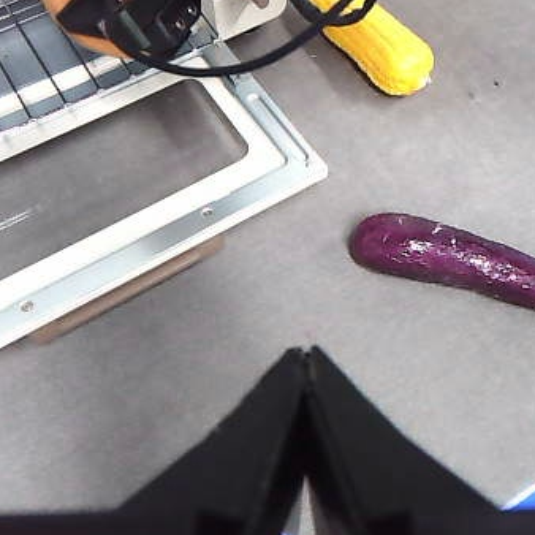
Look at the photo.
Operator: How far must I translate sideways so my jaws align with the long purple eggplant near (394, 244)? Tell me briefly.
Robot: That's 59 millimeters to the right.
Operator: How far away does the long purple eggplant sit from the point where this was shot? Tell me briefly.
Robot: About 466 millimeters.
